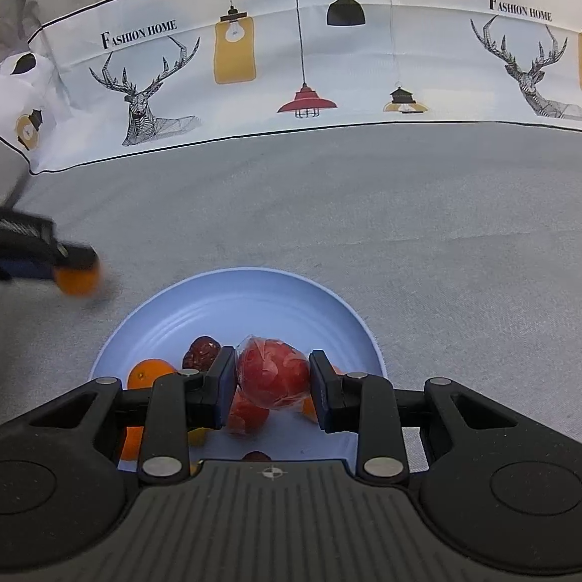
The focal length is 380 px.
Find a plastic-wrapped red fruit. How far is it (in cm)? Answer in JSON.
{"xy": [272, 371], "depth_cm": 13.1}
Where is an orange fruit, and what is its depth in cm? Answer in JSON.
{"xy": [138, 376], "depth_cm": 23.1}
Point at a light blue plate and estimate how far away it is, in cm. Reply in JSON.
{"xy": [227, 305], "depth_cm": 28.8}
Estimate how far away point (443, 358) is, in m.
0.240
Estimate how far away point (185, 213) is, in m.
0.384
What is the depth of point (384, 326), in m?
0.265
